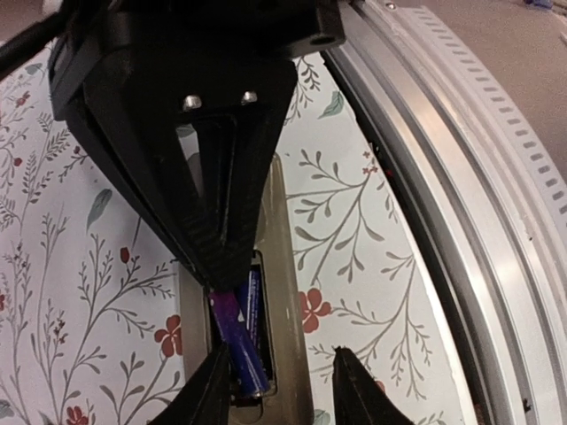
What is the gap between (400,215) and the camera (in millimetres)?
148

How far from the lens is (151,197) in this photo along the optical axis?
0.249ft

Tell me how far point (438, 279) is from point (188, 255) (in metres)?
0.121

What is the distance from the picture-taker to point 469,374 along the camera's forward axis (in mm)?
118

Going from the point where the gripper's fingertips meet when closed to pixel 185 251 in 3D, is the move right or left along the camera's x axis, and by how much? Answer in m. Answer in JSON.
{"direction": "left", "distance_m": 0.030}

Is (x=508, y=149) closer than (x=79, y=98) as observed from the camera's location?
No

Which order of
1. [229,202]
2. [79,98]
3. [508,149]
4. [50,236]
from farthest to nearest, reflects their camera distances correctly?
[508,149] → [50,236] → [229,202] → [79,98]

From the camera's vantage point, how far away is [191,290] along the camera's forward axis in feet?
0.371

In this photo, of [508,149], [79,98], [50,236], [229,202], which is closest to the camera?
[79,98]

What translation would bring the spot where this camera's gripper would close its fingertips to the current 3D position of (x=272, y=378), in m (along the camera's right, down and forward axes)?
(-0.003, 0.010, 0.005)

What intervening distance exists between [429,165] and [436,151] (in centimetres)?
1.2

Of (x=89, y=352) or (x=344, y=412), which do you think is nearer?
(x=344, y=412)

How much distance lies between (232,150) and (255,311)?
0.059 meters

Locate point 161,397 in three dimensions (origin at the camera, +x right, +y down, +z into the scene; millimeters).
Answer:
(-53, 84, 110)

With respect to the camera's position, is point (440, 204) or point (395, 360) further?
point (440, 204)

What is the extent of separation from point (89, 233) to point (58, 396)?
91 mm

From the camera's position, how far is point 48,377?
10.8cm

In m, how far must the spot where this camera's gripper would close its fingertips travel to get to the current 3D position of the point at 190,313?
0.041

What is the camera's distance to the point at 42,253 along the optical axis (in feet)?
0.444

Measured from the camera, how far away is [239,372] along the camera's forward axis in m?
0.095

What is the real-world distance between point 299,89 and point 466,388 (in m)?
0.196

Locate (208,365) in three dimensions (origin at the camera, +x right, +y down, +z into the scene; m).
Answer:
(-0.021, 0.046, 0.079)

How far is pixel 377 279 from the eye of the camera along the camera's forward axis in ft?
0.438

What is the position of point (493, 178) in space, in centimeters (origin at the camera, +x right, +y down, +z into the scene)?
(13.2, -1.9, 15.6)

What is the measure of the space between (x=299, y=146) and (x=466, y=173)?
0.102 metres

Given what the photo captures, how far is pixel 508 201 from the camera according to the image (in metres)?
0.149

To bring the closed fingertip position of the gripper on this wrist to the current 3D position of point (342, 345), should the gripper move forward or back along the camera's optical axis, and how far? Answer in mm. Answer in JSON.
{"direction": "forward", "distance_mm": 28}
